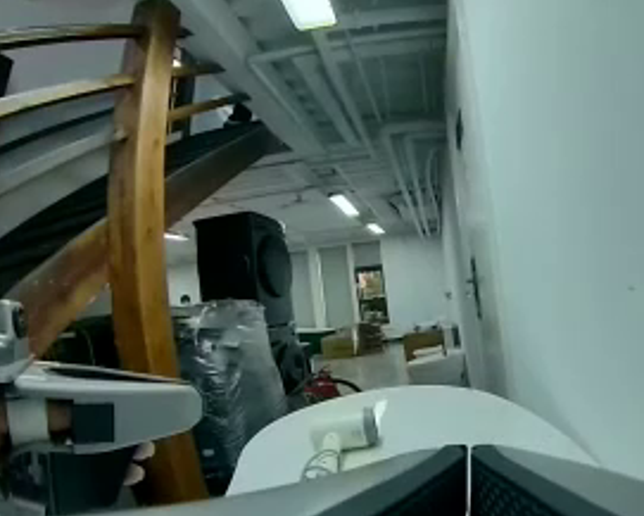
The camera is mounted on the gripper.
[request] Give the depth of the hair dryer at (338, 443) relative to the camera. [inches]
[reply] 23 in
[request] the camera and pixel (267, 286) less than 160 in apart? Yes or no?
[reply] yes
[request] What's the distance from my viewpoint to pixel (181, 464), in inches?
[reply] 51 in
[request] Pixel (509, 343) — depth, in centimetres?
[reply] 89 cm
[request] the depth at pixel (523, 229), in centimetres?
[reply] 63 cm
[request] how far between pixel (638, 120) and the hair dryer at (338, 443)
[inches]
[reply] 25 in
